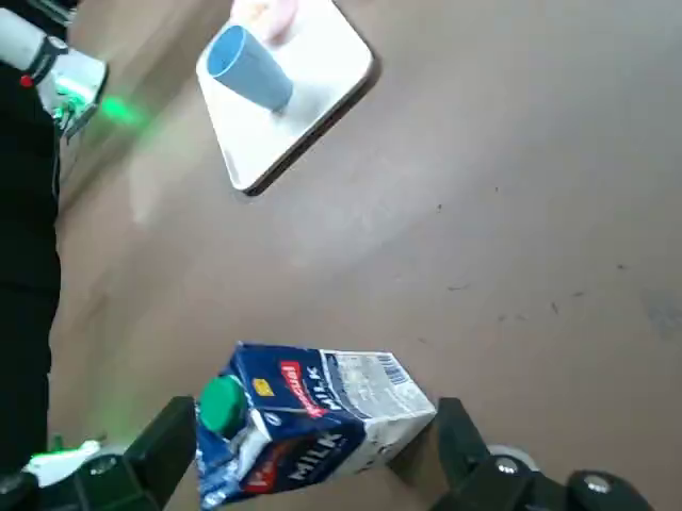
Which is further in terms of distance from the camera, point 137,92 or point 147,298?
point 137,92

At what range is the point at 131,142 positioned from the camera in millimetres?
887

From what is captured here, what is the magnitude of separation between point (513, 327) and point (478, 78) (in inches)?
10.14

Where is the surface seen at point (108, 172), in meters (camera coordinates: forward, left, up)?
(0.917, 0.524, 0.189)

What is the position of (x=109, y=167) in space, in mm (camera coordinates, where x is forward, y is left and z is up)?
(920, 524, 201)

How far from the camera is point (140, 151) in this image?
849 millimetres

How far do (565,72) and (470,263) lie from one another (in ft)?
0.638

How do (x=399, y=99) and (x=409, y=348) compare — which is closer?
(x=409, y=348)

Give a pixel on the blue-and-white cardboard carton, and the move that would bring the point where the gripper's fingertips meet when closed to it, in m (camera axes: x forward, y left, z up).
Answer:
[321, 409], offset (0.102, 0.005, -0.041)

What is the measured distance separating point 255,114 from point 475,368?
1.607 ft

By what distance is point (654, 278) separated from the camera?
0.968 feet

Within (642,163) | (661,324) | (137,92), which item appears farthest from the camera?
(137,92)

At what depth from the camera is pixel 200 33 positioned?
2.719 feet

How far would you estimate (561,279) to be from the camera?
0.331m

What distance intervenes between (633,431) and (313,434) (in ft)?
0.722

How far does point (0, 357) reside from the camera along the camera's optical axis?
0.785 m

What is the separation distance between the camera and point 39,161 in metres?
1.084

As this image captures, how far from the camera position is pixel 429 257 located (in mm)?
404
